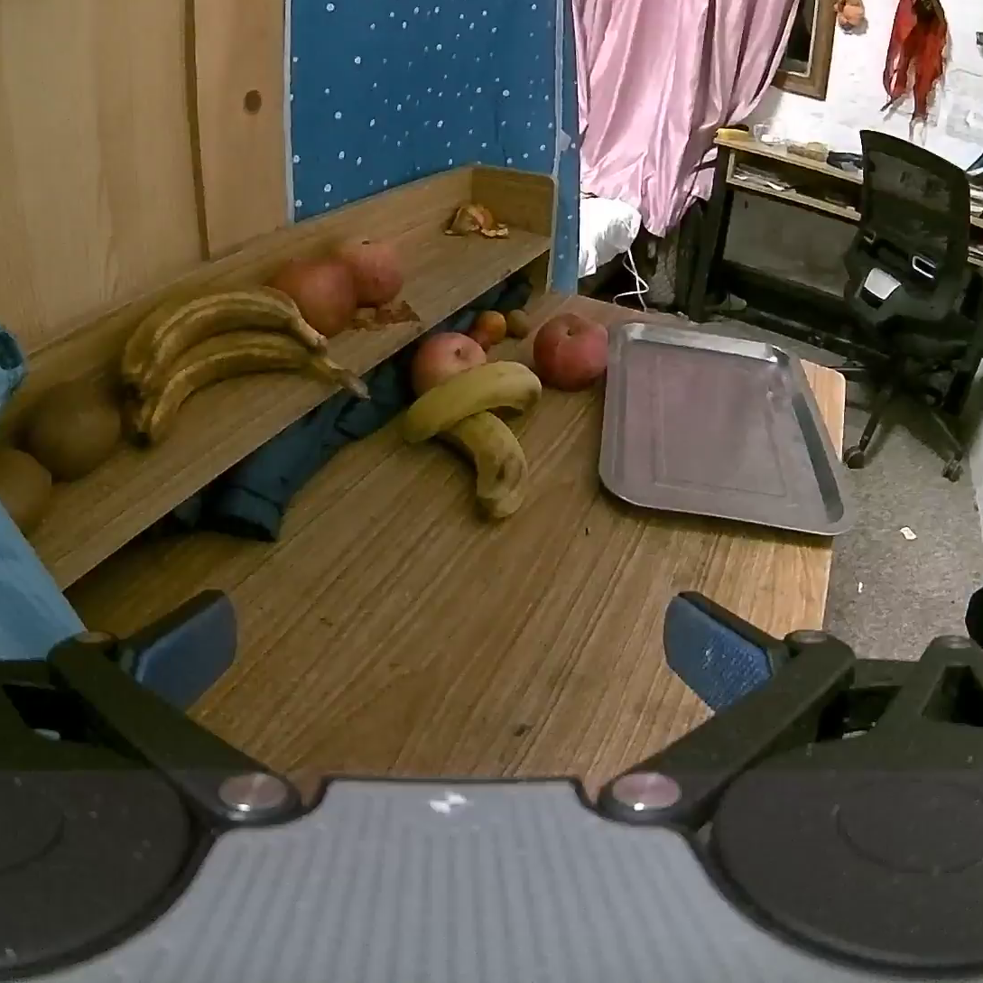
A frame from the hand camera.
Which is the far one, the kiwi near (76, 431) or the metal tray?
the metal tray
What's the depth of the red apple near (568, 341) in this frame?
around 58.5 cm
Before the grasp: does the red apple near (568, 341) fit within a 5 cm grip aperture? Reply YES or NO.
NO
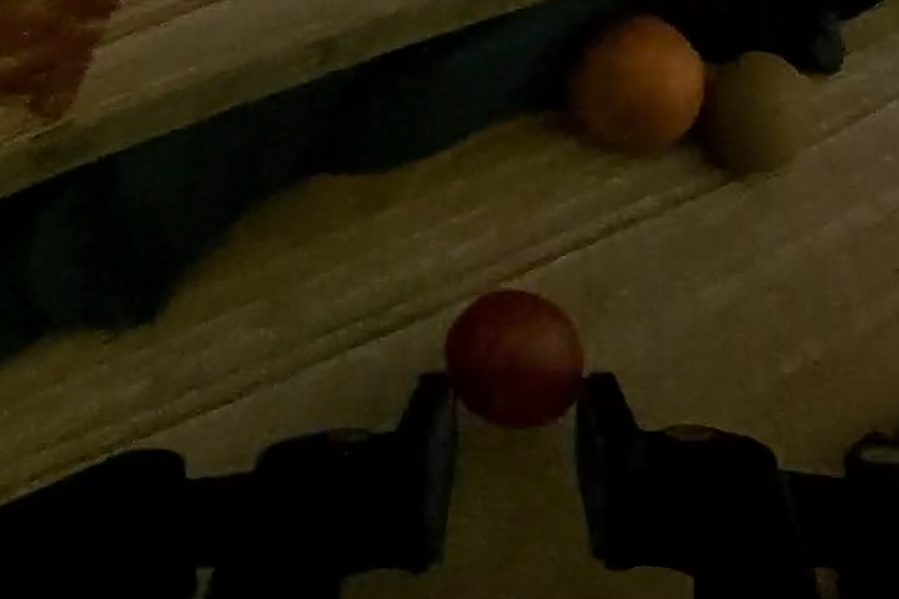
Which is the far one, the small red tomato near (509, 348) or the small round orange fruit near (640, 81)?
the small round orange fruit
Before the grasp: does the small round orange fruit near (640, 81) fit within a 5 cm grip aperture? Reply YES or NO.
YES
